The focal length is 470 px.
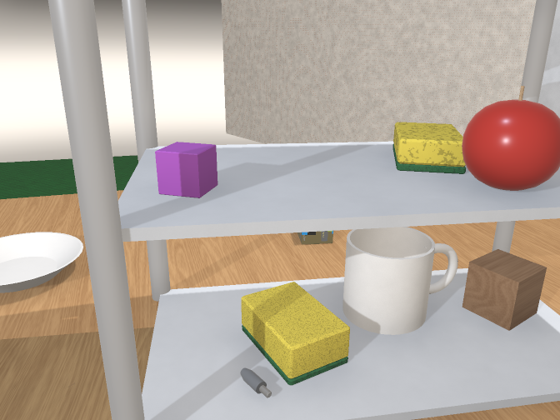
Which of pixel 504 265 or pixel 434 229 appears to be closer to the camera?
pixel 504 265

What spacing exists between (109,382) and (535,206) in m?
0.31

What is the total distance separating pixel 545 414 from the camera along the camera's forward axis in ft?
1.22

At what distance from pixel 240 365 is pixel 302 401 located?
0.07 metres

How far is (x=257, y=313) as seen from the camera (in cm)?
42.4

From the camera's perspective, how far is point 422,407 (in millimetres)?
365

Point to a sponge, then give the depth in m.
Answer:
(428, 147), 0.390 m

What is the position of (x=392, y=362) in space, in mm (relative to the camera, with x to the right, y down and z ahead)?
(100, 136, 417)

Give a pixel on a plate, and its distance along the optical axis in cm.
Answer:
[12,262], 61.7 cm

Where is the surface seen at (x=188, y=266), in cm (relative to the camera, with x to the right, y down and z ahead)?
(-11.7, 7.3, 61.5)

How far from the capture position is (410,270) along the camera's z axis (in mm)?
432

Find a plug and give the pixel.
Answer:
(255, 382)

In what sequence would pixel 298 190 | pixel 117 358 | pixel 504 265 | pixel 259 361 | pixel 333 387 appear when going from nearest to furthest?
pixel 117 358 < pixel 298 190 < pixel 333 387 < pixel 259 361 < pixel 504 265

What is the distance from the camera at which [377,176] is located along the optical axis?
0.39 metres

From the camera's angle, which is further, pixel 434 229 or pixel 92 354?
pixel 434 229

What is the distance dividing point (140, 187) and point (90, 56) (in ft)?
0.42

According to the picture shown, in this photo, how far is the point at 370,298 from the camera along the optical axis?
0.45 meters

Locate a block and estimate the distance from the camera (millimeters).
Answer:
(503, 288), 456 millimeters

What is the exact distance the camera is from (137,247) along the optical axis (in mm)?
670

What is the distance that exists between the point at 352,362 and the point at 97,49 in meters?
0.32

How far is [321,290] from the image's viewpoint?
0.54 m
